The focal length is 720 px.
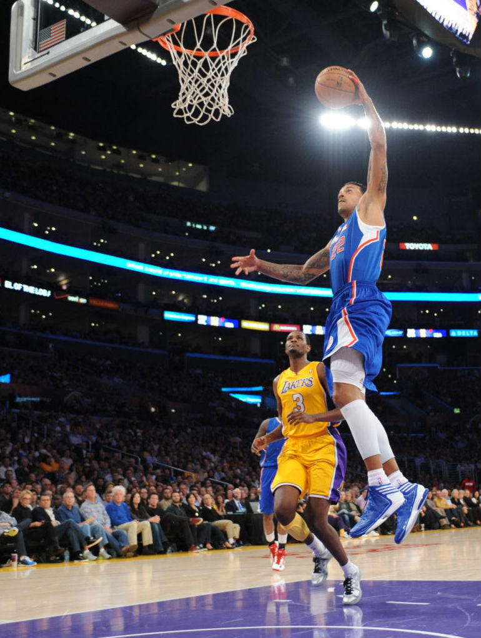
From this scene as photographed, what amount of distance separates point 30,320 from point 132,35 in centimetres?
3263

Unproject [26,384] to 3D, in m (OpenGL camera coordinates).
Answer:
(-8.08, -2.47, -27.14)

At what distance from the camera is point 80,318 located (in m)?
38.8

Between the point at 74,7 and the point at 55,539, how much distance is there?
7.81 metres

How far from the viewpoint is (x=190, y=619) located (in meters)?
4.64

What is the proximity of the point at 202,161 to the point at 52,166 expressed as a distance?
12.0 meters

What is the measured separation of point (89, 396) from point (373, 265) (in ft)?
84.2

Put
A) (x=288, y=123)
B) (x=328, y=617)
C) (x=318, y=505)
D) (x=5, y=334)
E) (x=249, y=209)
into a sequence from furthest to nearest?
(x=249, y=209)
(x=288, y=123)
(x=5, y=334)
(x=318, y=505)
(x=328, y=617)

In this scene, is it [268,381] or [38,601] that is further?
[268,381]

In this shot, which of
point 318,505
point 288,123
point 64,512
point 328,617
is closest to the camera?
point 328,617

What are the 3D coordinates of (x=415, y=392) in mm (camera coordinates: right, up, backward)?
(10283, -4308, -42156)

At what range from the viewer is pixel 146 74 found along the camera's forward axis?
33.5 metres

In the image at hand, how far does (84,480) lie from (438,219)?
41069mm

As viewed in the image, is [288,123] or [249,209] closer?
[288,123]

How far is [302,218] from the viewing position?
46.3 m

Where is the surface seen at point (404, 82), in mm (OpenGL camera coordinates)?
(6988, 10102, -30609)

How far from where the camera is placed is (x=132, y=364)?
36562 mm

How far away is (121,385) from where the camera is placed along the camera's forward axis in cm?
3247

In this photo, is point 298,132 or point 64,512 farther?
point 298,132

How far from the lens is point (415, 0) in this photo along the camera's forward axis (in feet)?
41.5

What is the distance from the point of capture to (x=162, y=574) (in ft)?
27.4

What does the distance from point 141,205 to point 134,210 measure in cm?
116

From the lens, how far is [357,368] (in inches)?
183
